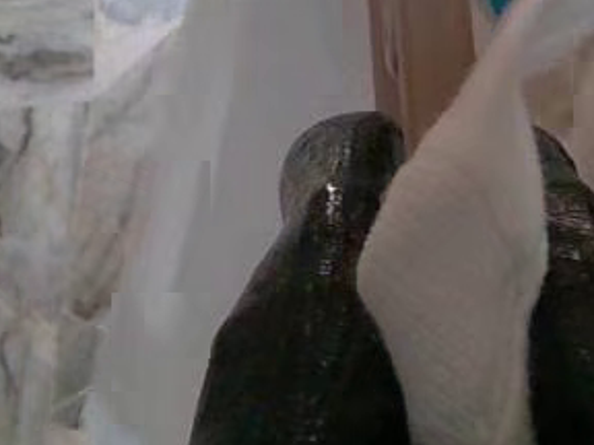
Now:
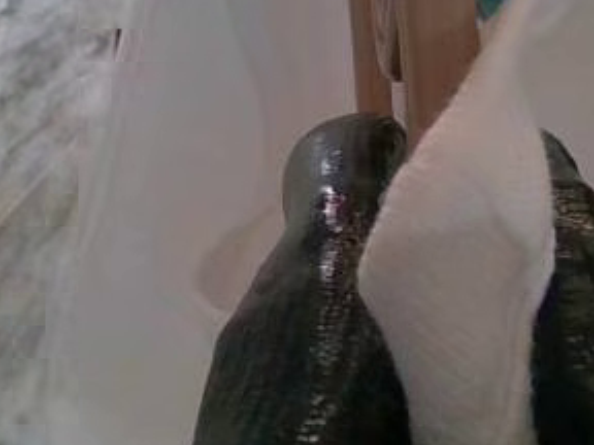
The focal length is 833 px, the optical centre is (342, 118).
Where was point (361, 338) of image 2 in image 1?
on the gripper
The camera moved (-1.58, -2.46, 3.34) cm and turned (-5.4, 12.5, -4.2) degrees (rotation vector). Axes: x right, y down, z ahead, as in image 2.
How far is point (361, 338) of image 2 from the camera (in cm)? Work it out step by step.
In image 1: it moves with the camera, so can't triangulate
Depth: about 5.8 cm
